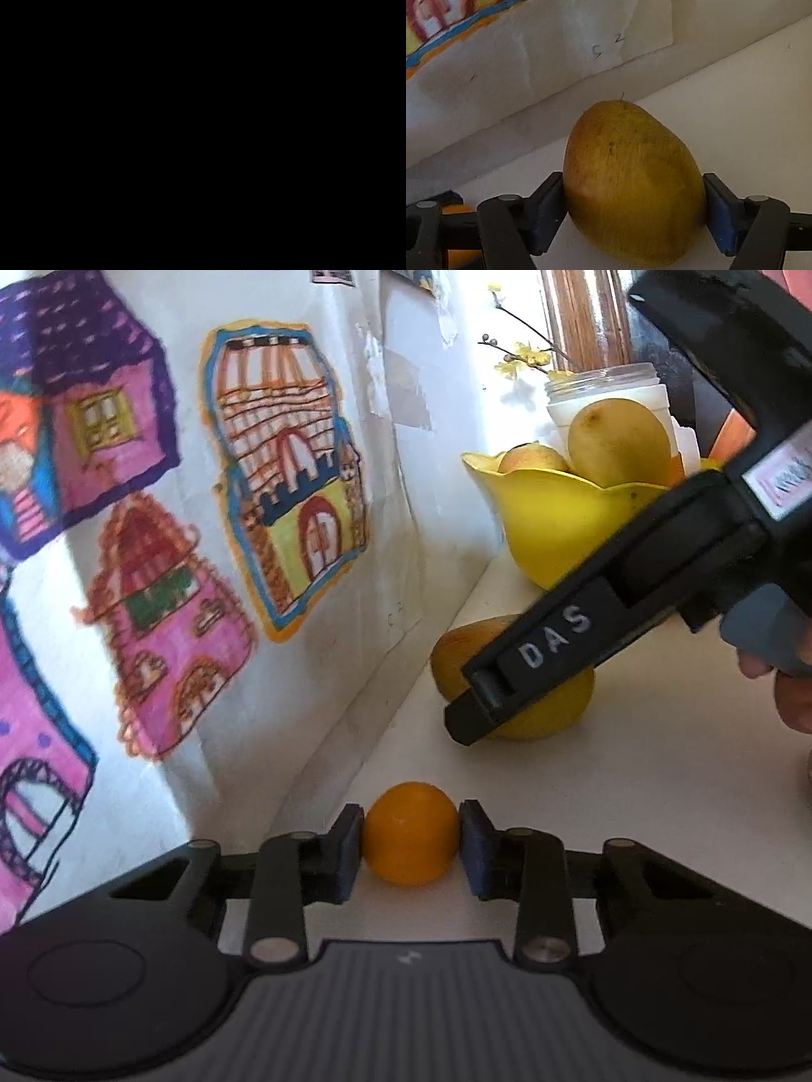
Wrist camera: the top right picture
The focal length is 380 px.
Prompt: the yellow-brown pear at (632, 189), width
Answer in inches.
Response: 2 in

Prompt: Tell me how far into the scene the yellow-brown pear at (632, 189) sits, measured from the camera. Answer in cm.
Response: 11 cm

